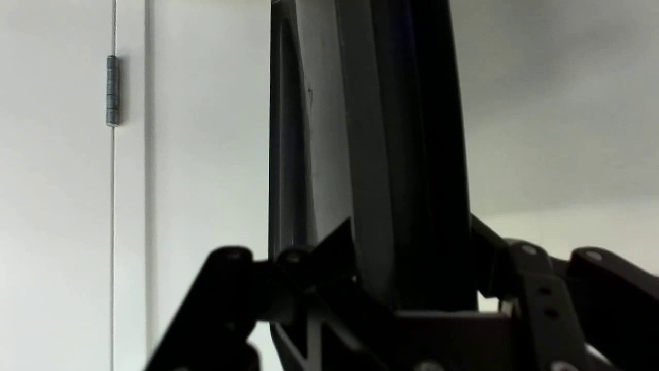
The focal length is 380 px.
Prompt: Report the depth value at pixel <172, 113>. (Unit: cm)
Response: 68.6

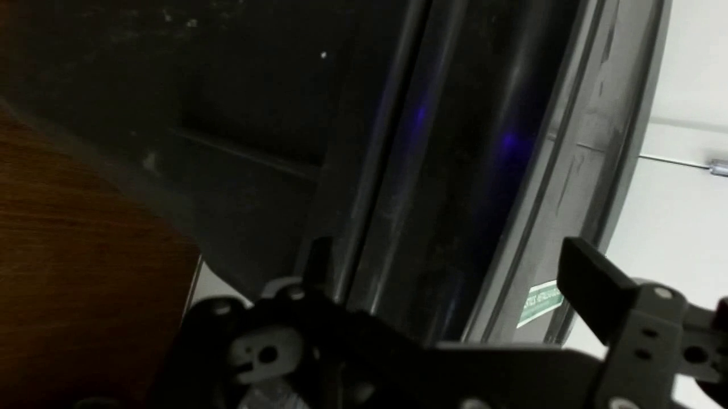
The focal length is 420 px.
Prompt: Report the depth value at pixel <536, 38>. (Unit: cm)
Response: 19.0

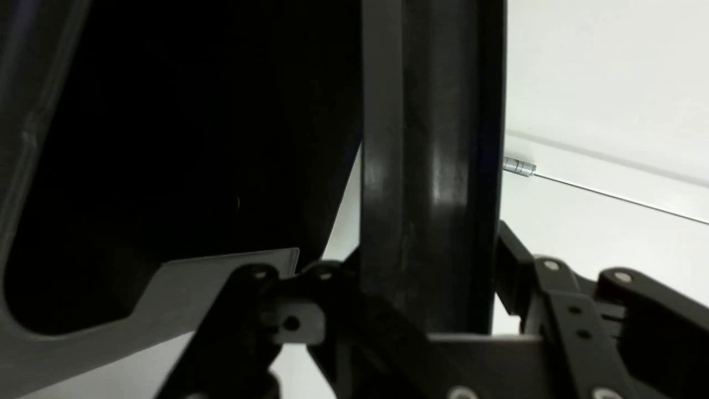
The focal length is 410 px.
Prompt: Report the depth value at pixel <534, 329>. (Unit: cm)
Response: 11.1

